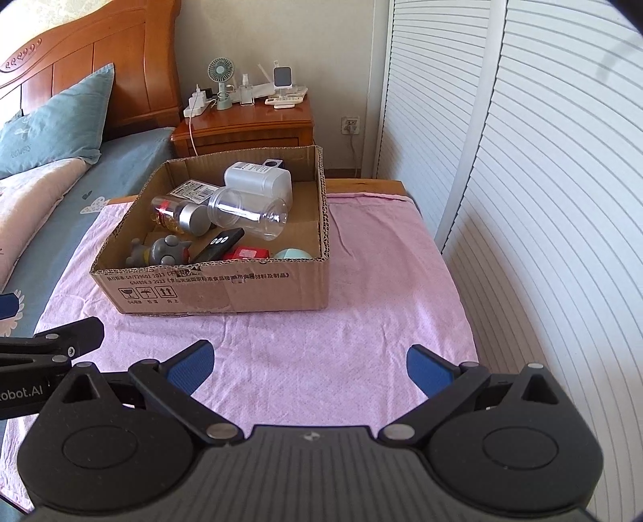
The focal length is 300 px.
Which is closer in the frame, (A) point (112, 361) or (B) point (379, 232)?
(A) point (112, 361)

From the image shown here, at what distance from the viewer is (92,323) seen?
13.0cm

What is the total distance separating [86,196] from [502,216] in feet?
3.347

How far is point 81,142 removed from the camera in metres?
0.727

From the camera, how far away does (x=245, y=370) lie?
0.270 metres

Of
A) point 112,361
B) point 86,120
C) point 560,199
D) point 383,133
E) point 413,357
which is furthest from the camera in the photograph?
point 383,133

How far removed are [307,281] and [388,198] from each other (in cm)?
24.7

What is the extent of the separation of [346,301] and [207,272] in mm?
149

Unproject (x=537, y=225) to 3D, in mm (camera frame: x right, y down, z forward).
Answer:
(349, -77, 359)

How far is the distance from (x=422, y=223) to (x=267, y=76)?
1.049 metres

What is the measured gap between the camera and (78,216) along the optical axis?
1.975ft

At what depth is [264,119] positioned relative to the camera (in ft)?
2.858

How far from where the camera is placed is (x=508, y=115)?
37.2 cm

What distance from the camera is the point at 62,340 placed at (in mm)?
101

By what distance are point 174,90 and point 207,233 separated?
2.978ft

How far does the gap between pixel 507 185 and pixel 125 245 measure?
59.4 cm

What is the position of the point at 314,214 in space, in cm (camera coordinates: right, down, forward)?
(0.5, -8.2, 39.8)

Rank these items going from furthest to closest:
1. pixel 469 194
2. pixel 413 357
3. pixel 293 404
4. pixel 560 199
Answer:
pixel 469 194 → pixel 560 199 → pixel 293 404 → pixel 413 357

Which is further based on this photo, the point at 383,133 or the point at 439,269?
the point at 383,133

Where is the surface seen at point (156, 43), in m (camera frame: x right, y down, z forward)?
(-0.568, -0.853, 0.736)

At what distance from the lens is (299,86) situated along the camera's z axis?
1.103 meters

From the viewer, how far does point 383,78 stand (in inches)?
41.80

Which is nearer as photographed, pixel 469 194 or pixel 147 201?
pixel 147 201
